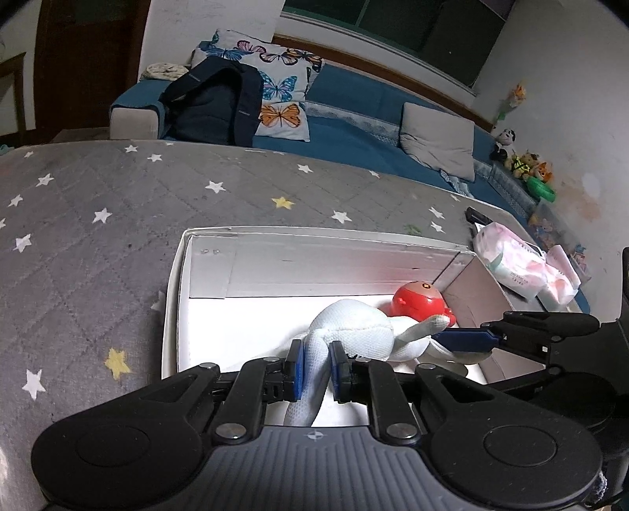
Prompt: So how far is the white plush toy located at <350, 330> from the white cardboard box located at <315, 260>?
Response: 0.079 meters

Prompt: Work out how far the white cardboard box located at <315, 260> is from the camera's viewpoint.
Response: 0.225 meters

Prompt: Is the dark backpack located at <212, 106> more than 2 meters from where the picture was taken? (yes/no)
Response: No

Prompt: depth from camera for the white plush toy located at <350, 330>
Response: 0.162 meters

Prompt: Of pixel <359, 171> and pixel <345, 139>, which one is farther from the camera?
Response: Pixel <345, 139>

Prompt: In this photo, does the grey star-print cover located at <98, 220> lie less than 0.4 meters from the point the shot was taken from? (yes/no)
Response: Yes

